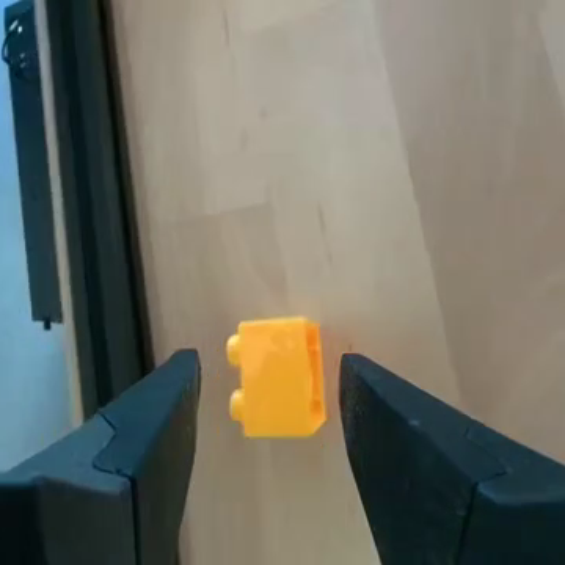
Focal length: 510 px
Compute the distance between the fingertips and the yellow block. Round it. 3 centimetres.
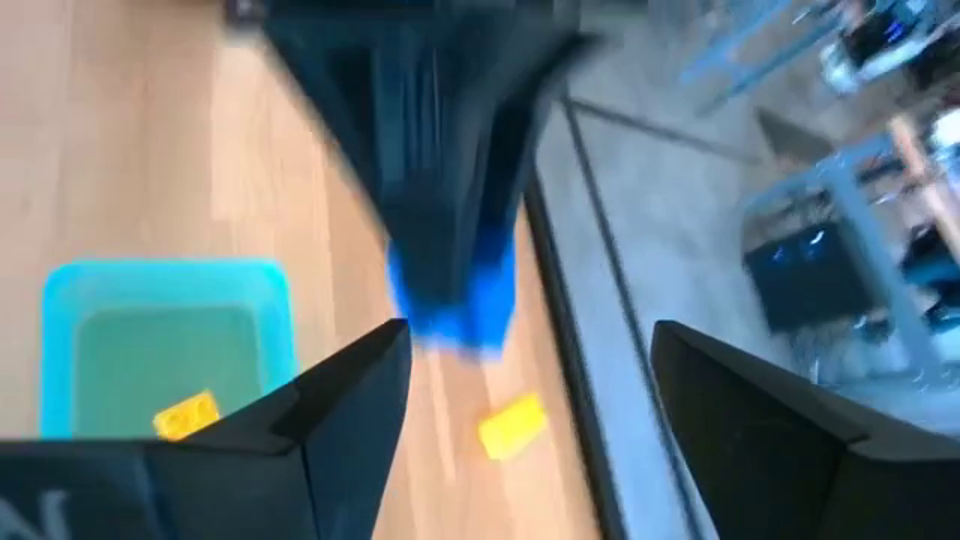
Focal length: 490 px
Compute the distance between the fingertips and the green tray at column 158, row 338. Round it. 32 centimetres.
